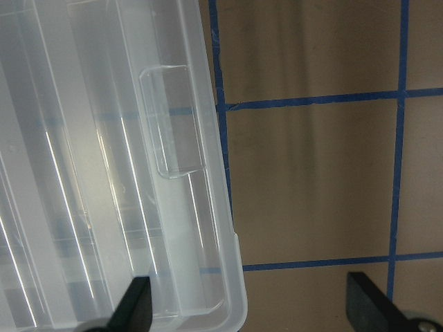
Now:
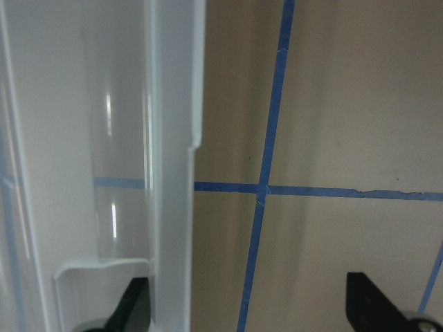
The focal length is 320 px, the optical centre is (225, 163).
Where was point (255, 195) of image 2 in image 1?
[396, 99]
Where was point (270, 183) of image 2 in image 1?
[407, 88]
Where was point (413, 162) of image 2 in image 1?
out of view
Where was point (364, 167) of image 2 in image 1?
out of view
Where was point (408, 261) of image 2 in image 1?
out of view
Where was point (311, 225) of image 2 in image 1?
out of view
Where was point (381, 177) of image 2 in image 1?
out of view
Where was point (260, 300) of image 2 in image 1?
[409, 195]
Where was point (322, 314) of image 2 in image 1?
out of view
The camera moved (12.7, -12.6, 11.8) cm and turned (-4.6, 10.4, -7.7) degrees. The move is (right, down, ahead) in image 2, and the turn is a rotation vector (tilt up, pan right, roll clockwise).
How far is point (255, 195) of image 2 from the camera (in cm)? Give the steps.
Same point in image 1: (396, 99)
Lens distortion: small
With the camera's turn undone = (396, 99) rotated by (4.6, -10.4, 7.7) degrees = (337, 96)
Disparity in y = 96 − 195 = -99 px
Pixels from centre = 96 − 163 = -67 px
Depth = (focal length × move down − pixels from centre × move ahead) / disparity = (320 × (-12.6) − (-67) × 11.8) / (-99) = (-4032 − (-790.6)) / (-99) = -3241.4 / (-99) = 32.7 cm
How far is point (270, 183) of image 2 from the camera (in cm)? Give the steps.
Same point in image 1: (407, 88)
Lens distortion: small
With the camera's turn undone = (407, 88) rotated by (4.6, -10.4, 7.7) degrees = (348, 88)
Disparity in y = 88 − 183 = -95 px
Pixels from centre = 88 − 163 = -75 px
Depth = (focal length × move down − pixels from centre × move ahead) / disparity = (320 × (-12.6) − (-75) × 11.8) / (-95) = (-4032 − (-885)) / (-95) = -3147 / (-95) = 33.1 cm
